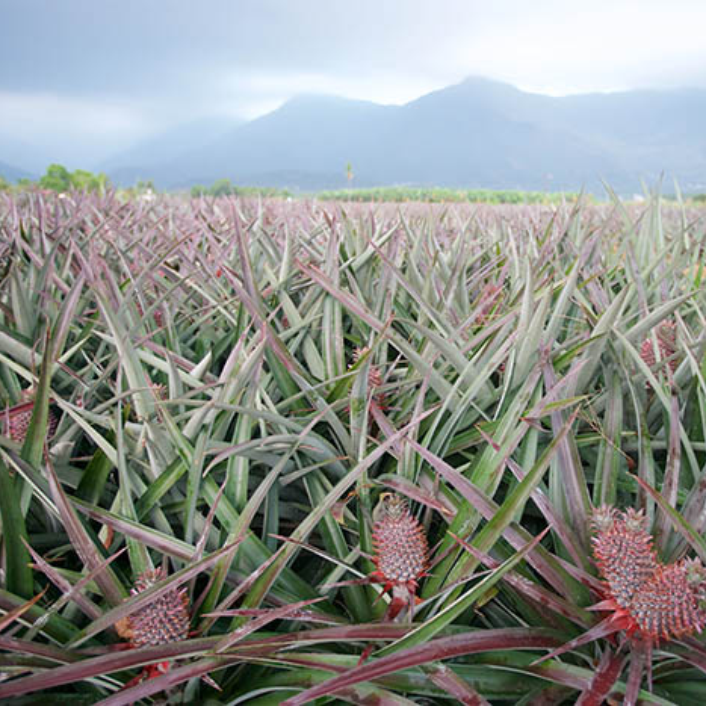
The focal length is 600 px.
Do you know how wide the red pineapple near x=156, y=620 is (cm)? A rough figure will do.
9
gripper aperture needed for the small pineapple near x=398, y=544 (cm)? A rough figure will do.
7
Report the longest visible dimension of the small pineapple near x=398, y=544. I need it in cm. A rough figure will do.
14
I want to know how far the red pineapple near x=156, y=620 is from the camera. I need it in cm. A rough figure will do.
76
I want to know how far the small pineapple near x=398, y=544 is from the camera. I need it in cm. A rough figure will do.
81
